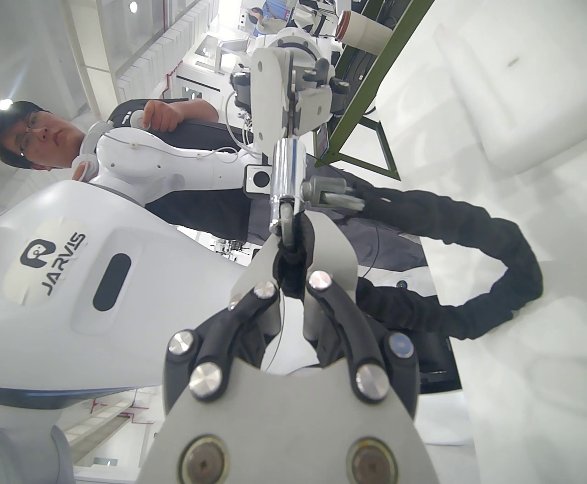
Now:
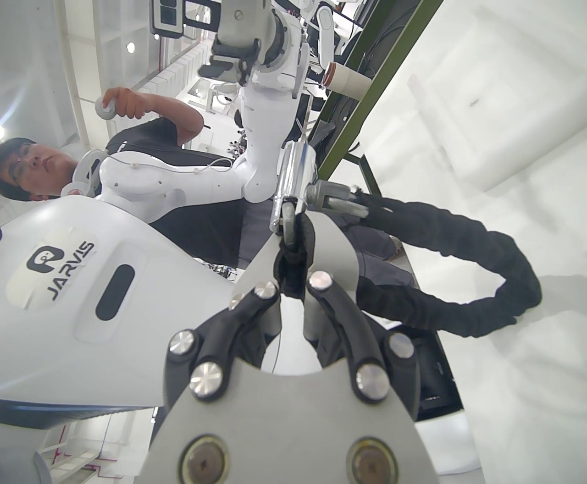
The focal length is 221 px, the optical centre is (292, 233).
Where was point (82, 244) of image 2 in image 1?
[73, 236]
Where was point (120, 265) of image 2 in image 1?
[115, 254]
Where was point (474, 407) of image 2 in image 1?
[476, 409]
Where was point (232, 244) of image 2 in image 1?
[242, 218]
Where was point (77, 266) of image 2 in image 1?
[69, 259]
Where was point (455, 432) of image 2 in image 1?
[457, 407]
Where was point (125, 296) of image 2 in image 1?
[123, 285]
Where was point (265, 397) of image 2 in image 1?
on the gripper
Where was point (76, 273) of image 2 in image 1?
[69, 266]
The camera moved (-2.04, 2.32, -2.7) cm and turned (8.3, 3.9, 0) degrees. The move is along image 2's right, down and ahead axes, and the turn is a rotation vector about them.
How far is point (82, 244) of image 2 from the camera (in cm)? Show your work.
Match in image 1: (73, 236)
Lens distortion: too large to triangulate
Depth by eye: about 24.4 cm
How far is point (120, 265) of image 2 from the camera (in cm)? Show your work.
Match in image 1: (115, 254)
Lens distortion: too large to triangulate
Depth by eye: about 26.9 cm
